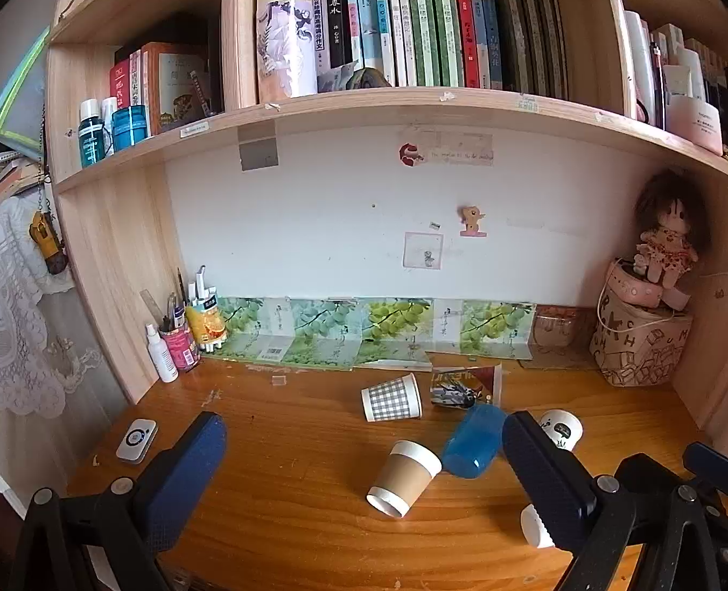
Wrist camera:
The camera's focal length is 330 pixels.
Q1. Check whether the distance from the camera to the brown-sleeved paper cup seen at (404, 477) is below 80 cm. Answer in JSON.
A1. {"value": true}

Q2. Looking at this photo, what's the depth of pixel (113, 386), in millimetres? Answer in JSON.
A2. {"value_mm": 523}

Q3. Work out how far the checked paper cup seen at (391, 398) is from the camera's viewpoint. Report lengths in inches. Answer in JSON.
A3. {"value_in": 18.6}

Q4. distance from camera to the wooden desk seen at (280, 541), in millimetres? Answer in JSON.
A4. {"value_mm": 313}

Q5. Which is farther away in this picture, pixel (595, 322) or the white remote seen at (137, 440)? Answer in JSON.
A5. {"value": "pixel (595, 322)"}

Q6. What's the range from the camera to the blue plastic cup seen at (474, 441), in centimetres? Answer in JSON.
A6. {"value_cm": 38.3}

